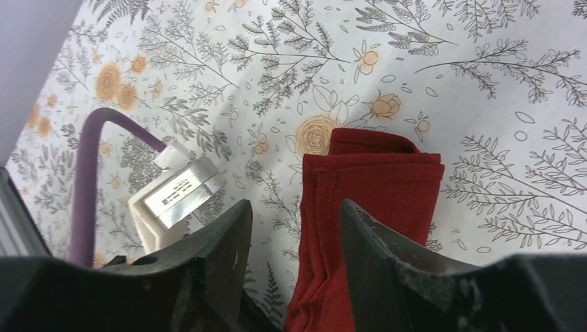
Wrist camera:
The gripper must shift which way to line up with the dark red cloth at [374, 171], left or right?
right
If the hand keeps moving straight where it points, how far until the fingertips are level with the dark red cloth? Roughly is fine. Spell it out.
three centimetres
